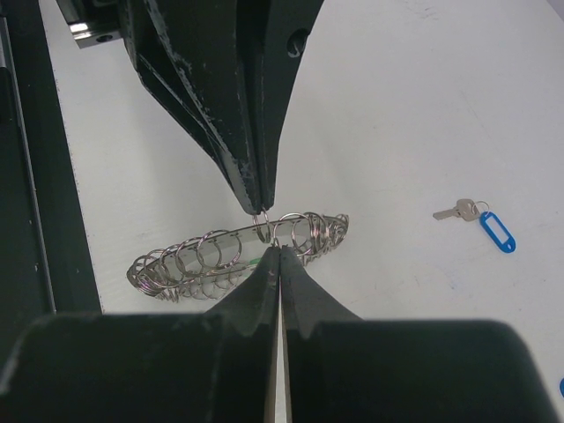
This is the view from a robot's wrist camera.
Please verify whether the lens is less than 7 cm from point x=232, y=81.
No
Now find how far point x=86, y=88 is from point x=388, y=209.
32.4 cm
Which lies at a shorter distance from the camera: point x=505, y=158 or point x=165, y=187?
Point x=165, y=187
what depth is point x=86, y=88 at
33.7 cm
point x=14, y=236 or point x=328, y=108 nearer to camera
Point x=14, y=236
